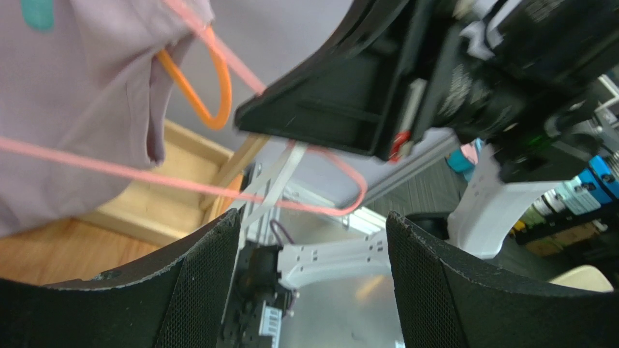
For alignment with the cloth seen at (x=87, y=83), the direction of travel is left.
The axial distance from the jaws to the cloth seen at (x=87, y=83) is 0.234 meters.
